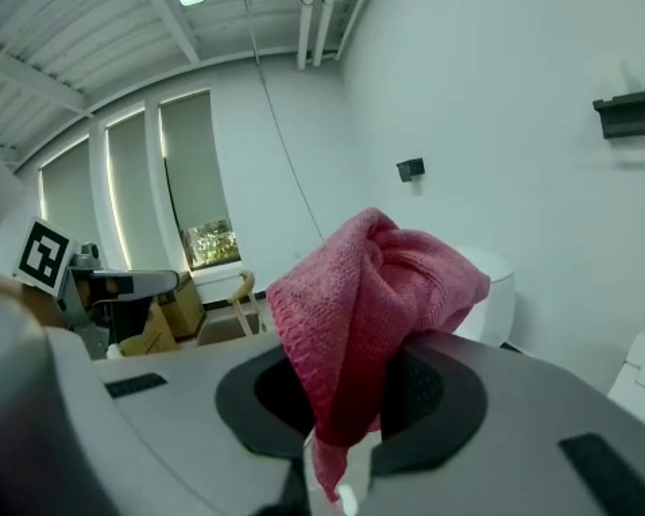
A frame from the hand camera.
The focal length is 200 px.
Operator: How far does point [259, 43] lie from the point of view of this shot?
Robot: Around 148.9 centimeters
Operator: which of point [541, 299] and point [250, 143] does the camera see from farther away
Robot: Point [250, 143]
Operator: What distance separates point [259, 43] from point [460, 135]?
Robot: Around 232.8 centimeters
